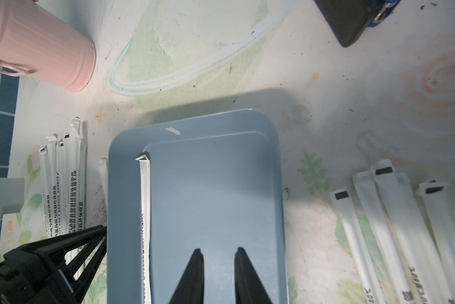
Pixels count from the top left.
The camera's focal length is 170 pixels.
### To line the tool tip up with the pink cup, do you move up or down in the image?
Up

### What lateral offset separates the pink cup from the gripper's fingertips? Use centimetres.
Left 23.7 centimetres

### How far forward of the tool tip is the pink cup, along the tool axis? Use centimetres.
18.1 centimetres

